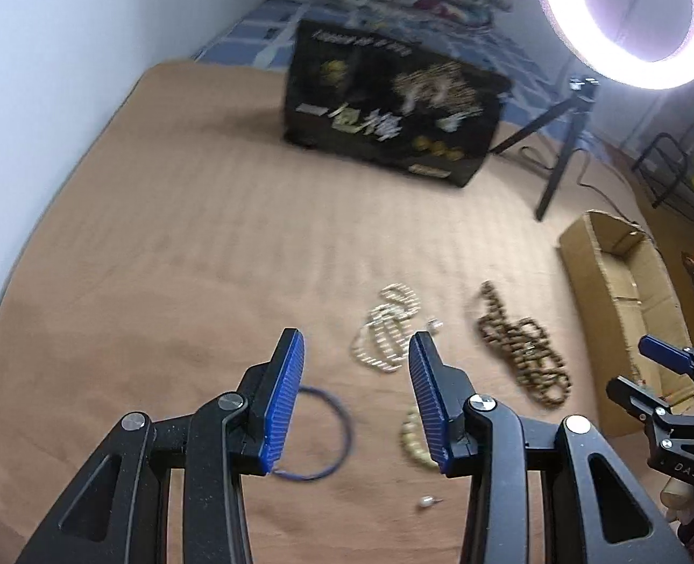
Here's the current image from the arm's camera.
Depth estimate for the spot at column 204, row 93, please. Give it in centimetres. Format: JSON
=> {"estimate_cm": 38.2}
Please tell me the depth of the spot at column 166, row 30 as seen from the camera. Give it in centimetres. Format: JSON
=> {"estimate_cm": 37.0}
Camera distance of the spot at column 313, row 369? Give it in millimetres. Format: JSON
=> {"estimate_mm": 240}
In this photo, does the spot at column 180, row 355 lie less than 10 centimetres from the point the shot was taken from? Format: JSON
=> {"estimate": false}
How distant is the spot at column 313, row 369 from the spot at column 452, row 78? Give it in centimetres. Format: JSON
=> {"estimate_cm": 30.1}
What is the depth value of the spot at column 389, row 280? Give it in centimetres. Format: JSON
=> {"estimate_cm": 29.1}
